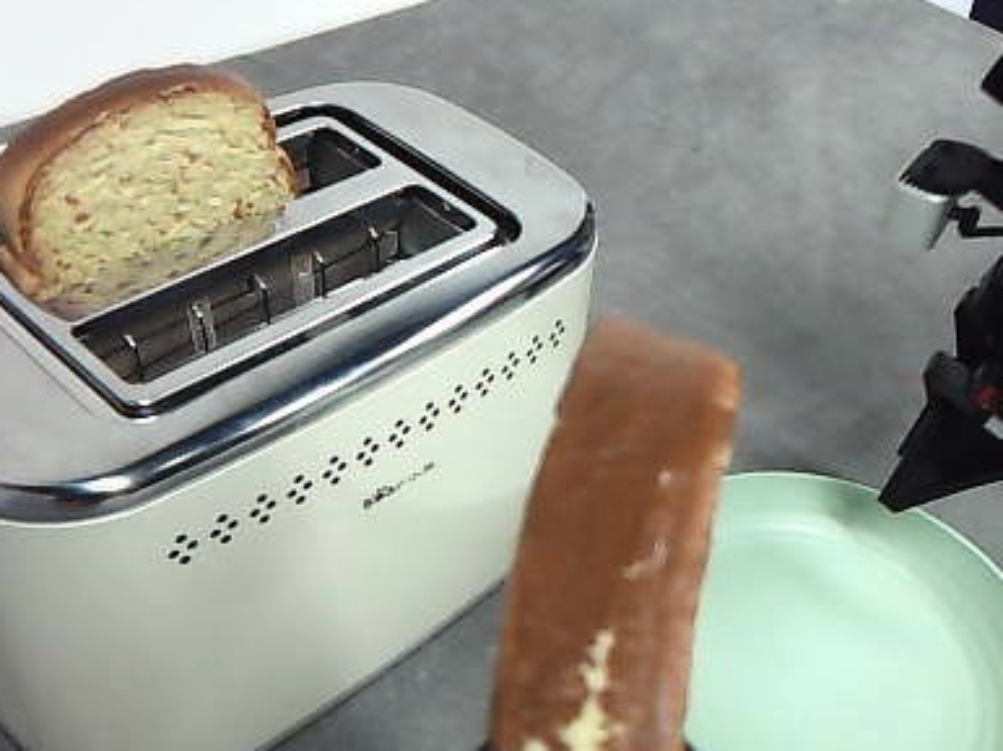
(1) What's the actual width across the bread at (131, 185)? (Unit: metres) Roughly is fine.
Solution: ~0.06 m
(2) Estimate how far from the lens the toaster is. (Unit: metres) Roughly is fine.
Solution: ~0.34 m
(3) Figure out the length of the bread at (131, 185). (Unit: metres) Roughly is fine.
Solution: ~0.10 m
